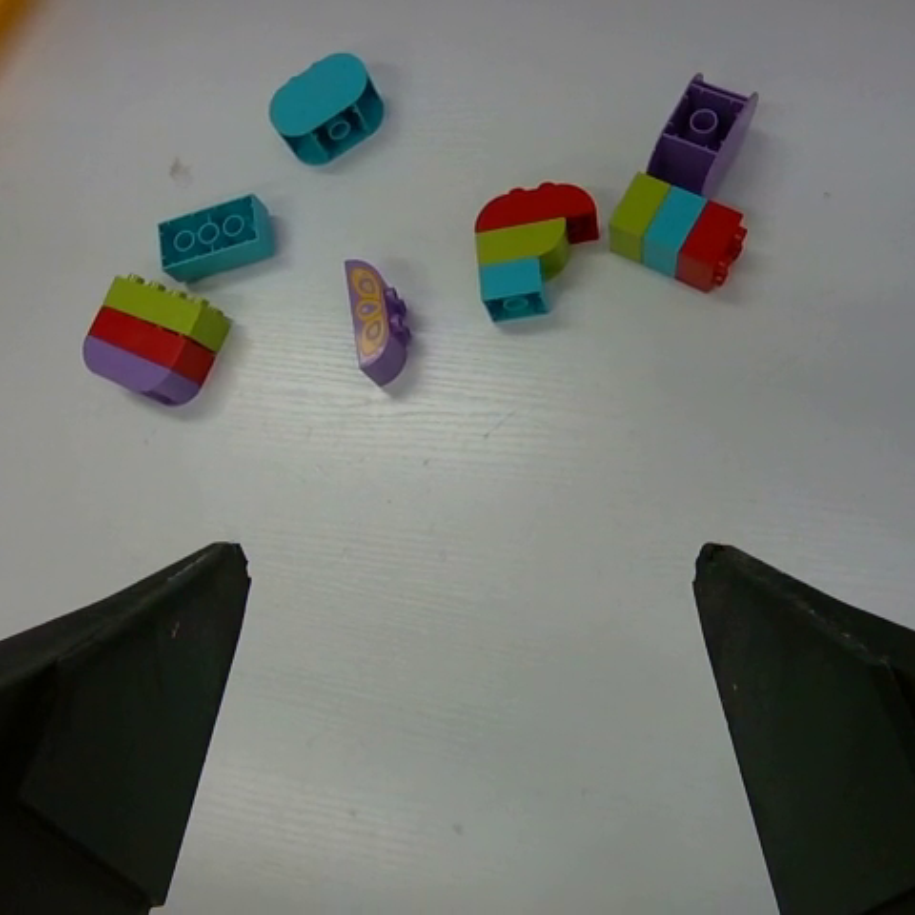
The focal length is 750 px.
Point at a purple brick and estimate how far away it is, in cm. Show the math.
Pixel: (126, 370)
Edge pixels: (85, 351), (191, 398)
Apparent size = sqrt((191 - 85)^2 + (398 - 351)^2) = 116 px
Physical size ≈ 6.4 cm
Distance from the camera = focal length * physical size / apparent size = 750 * 6.4 / 116 = 41.4 cm
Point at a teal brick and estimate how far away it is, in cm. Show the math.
Pixel: (683, 204)
Edge pixels: (654, 268), (687, 191)
Apparent size = sqrt((687 - 654)^2 + (268 - 191)^2) = 84 px
Physical size ≈ 4.0 cm
Distance from the camera = focal length * physical size / apparent size = 750 * 4.0 / 84 = 35.7 cm
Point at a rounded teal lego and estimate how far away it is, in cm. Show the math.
Pixel: (326, 109)
Edge pixels: (283, 138), (371, 80)
Apparent size = sqrt((371 - 283)^2 + (138 - 80)^2) = 105 px
Physical size ≈ 5.9 cm
Distance from the camera = focal length * physical size / apparent size = 750 * 5.9 / 105 = 42.1 cm
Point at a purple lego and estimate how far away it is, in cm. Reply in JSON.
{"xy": [704, 134], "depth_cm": 36.4}
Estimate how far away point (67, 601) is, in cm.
43.0
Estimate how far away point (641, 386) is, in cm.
38.4
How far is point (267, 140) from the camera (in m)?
0.466
